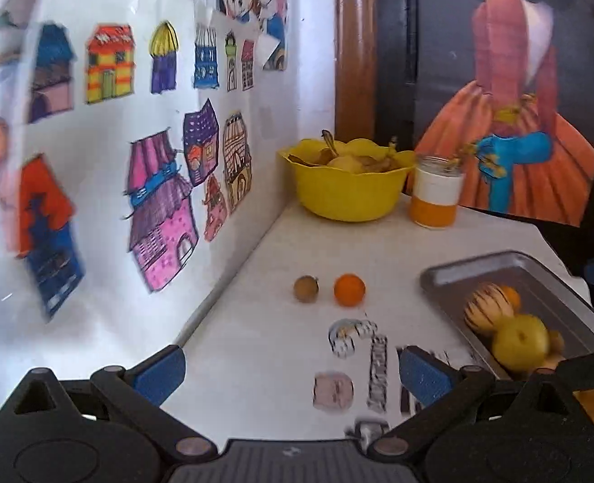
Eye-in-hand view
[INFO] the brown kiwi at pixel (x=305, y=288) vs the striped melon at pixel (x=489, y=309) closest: the striped melon
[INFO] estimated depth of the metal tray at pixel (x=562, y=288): 33.2 centimetres
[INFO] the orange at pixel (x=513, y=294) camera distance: 30.6 centimetres
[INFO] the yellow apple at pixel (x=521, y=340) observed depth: 22.5 centimetres
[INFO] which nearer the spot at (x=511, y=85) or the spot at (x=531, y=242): the spot at (x=531, y=242)
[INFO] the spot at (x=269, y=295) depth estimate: 35.4 centimetres
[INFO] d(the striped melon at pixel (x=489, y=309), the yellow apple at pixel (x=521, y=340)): 5.3 centimetres
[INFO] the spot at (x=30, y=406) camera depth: 6.0 centimetres
